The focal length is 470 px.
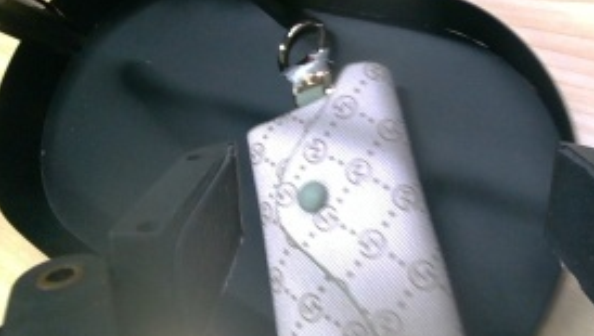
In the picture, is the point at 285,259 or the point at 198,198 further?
the point at 285,259

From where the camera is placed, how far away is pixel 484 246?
152 mm

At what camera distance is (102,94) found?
10.98 inches

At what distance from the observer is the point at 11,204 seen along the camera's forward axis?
0.253 meters

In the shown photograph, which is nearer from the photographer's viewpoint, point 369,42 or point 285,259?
point 285,259

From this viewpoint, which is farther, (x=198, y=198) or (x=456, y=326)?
(x=456, y=326)

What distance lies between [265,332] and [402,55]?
0.121 meters

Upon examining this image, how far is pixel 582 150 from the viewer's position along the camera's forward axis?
89 mm

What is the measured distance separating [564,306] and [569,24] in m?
0.098

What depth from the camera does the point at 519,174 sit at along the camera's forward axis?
0.151 m

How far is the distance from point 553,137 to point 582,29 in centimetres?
4.3

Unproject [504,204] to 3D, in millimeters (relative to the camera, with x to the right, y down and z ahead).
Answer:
(70, 12, 152)

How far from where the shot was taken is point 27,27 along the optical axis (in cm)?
23.5

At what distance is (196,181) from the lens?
0.283 feet

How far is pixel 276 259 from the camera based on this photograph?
0.169 m

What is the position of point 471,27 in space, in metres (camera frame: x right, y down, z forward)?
(0.063, -0.051, 0.161)

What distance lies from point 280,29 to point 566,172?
162 mm

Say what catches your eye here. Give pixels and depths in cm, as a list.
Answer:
- black tray (24,165): 28.0 cm
- grey key pouch (356,230): 15.4 cm
